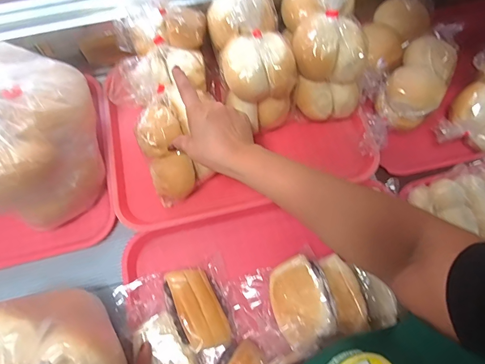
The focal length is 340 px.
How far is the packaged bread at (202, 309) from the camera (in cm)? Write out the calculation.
Edges: (184, 269), (215, 346)
Actual size ~ 11.2 cm
Apparent size = sqrt((215 - 184)**2 + (346 - 269)**2) = 83 px
Distance = focal length * actual size / apparent size = 340 * 11.2 / 83 = 45.9 cm
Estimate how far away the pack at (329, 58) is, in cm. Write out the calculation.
Edges: (329, 9), (329, 119)
Actual size ~ 16.2 cm
Apparent size = 119 - 9 = 110 px
Distance = focal length * actual size / apparent size = 340 * 16.2 / 110 = 50.1 cm
